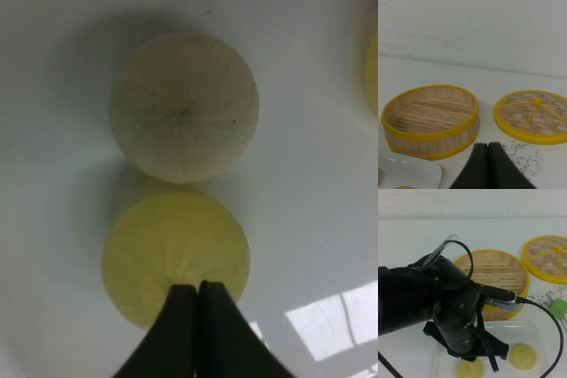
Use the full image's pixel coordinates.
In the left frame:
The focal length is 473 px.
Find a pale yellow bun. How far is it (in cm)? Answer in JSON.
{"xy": [174, 252], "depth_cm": 15.7}
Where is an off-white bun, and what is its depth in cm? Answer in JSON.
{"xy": [184, 107], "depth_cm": 15.2}
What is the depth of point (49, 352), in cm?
20.4
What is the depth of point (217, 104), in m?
0.152
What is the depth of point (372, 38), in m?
0.167
